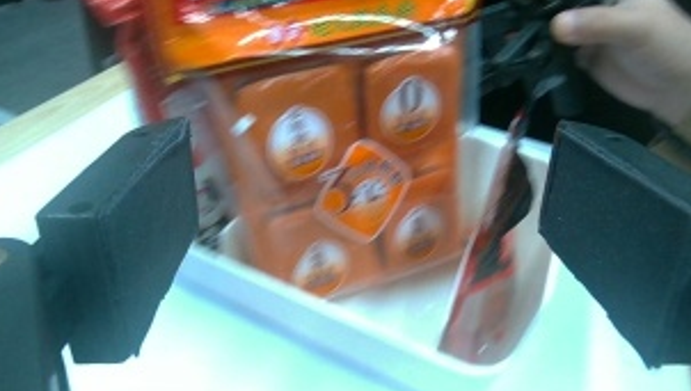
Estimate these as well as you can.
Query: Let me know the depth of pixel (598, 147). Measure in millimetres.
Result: 95 mm
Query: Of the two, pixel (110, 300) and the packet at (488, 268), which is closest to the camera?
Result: Pixel (110, 300)
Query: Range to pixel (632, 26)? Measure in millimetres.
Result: 331 mm
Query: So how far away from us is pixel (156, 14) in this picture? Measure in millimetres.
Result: 211 mm
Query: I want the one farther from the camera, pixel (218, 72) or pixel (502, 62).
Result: Pixel (502, 62)
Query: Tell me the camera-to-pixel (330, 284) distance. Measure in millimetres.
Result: 298 mm
